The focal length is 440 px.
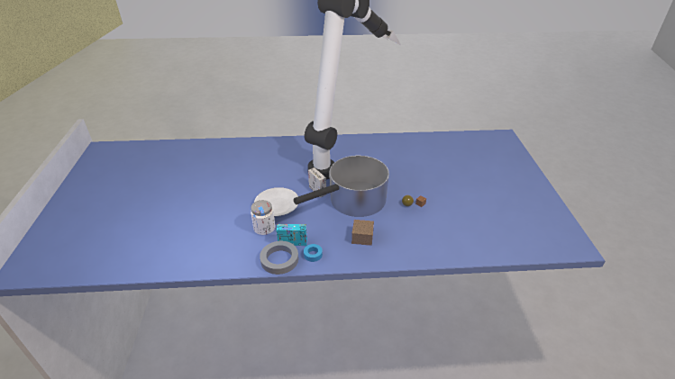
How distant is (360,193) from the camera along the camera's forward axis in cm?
140.9

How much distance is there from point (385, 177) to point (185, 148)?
33.01 inches

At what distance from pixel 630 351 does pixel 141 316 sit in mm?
2436

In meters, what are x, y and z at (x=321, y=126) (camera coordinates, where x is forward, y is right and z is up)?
(1.528, -0.055, 0.218)

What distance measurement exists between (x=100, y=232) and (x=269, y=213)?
0.550m

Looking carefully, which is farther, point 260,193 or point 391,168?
point 391,168

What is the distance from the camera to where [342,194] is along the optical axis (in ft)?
4.712

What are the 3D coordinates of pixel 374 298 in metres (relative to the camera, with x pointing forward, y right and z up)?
(2.379, 0.201, -0.587)

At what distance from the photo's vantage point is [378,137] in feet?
6.140

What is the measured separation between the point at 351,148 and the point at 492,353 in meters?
1.221

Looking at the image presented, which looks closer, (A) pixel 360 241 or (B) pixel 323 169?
(A) pixel 360 241

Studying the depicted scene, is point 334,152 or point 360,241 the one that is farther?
point 334,152

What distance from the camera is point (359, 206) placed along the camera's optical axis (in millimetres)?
1446

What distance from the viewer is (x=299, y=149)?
1.797 m

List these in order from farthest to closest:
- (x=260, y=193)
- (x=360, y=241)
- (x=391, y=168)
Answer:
(x=391, y=168) > (x=260, y=193) > (x=360, y=241)

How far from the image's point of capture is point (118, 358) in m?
2.014

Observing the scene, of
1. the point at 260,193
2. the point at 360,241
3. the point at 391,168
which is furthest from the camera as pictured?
the point at 391,168

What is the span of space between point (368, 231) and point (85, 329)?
4.010 feet

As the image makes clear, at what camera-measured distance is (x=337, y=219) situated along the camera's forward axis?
1468 mm

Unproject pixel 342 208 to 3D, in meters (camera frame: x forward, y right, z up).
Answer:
(1.474, 0.019, -0.062)

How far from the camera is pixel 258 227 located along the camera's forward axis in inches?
54.58

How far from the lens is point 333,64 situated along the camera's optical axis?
1.437 metres

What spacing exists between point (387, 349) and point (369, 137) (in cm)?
104.0
